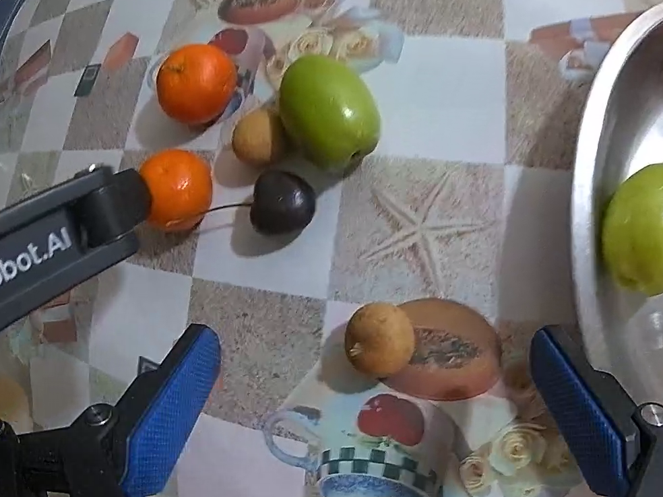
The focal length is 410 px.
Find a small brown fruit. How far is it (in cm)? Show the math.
Location: (379, 337)
Endpoints: (344, 341), (415, 341)
Size in the image = 415 - 344 = 71 px
Real size ≈ 2.4 cm
Distance = focal length × real size / size in the image = 410 × 2.4 / 71 = 13.9 cm
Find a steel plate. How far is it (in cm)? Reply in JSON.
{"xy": [630, 70], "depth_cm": 13.0}
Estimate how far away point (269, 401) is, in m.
0.156
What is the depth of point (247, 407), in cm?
15.7
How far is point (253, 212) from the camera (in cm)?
15.5
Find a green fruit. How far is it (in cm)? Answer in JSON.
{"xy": [652, 219], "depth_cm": 11.3}
